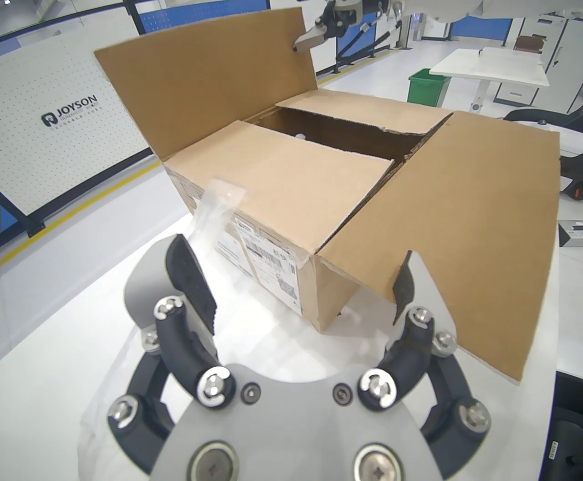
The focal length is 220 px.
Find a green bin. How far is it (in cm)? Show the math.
Position in the image: (428, 89)
Endpoints: (409, 84), (446, 90)
Size in pixels = √((446 - 409)² + (90 - 84)²) = 37 px
True size ≈ 27.4 cm
Depth = focal length · true size / size in pixels = 220 · 27.4 / 37 = 162.9 cm
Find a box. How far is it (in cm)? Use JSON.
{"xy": [381, 179], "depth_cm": 18.6}
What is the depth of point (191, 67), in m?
0.244
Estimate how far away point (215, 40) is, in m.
0.250
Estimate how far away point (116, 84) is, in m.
0.204
